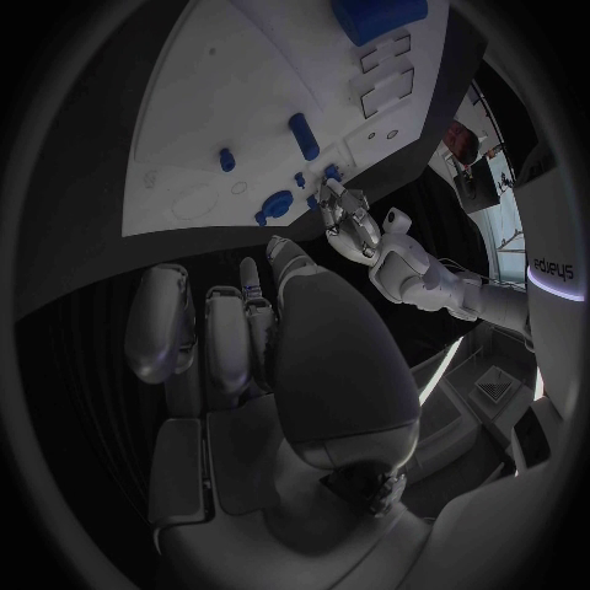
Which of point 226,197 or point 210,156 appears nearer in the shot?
point 210,156

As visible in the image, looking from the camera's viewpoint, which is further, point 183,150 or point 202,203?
point 202,203

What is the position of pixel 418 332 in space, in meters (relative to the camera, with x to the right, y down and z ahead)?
(0.944, 0.226, 0.994)

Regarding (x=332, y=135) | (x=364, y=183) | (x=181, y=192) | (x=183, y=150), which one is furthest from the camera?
(x=364, y=183)

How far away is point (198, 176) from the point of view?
148 millimetres

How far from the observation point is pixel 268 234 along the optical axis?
0.45 meters

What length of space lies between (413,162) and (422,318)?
96.2cm

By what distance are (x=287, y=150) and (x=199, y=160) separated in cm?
9.7

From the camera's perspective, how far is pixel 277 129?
0.13 metres

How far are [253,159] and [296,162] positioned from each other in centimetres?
8.7

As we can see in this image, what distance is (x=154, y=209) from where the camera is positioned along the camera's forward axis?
0.474ft

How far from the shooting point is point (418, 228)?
3.199 feet

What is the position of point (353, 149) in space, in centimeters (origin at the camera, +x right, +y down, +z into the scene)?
(10.1, -18.8, 21.7)

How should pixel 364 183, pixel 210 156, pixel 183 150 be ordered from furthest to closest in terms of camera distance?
pixel 364 183
pixel 210 156
pixel 183 150

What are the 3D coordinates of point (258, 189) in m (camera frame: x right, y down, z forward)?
(-0.050, -0.131, 0.237)

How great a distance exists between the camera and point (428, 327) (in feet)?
3.20

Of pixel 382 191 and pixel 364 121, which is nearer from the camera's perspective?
pixel 364 121

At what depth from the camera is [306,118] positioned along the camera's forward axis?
0.422 ft

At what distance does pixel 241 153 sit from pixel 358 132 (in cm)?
17.0

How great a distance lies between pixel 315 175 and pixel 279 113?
0.17 metres

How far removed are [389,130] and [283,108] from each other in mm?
200

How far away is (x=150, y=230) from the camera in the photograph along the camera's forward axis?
0.17 m

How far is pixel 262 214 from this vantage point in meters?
0.30
